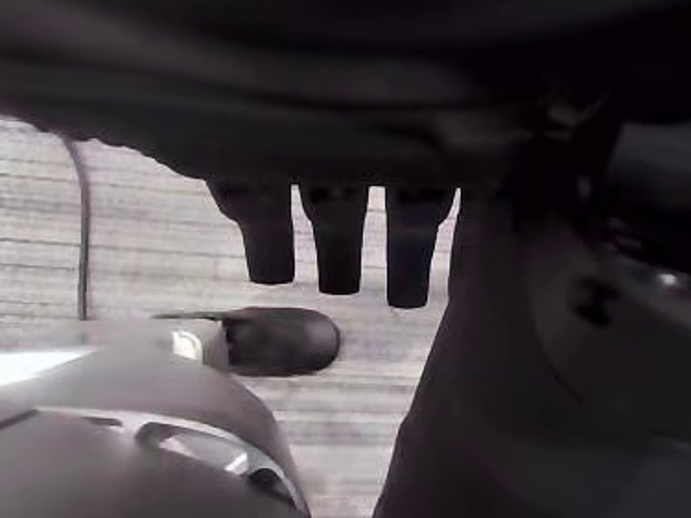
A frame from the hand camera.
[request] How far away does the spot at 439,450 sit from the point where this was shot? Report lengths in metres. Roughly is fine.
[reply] 0.07 metres
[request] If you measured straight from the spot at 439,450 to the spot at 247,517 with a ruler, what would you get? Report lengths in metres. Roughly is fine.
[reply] 0.09 metres
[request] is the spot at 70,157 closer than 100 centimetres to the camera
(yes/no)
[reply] yes
